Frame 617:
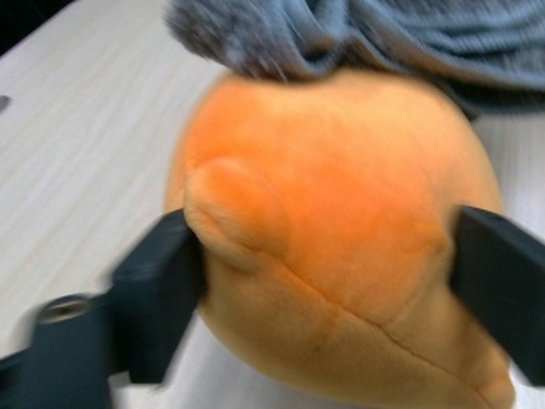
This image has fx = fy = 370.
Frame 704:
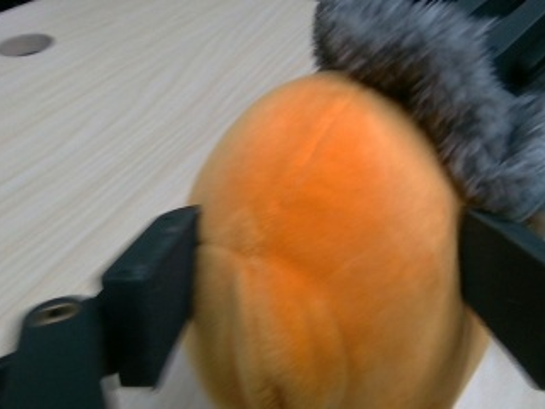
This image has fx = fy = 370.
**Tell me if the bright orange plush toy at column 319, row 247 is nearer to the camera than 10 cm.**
Yes

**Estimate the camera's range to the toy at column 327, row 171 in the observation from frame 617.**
8.4 cm

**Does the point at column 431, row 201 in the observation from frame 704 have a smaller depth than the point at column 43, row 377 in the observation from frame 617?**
No

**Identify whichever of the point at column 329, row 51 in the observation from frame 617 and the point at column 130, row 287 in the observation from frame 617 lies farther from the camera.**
The point at column 329, row 51 in the observation from frame 617

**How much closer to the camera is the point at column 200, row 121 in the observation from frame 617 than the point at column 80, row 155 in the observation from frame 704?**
16.1 cm

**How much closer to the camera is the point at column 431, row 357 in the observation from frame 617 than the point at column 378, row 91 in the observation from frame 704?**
2.8 cm

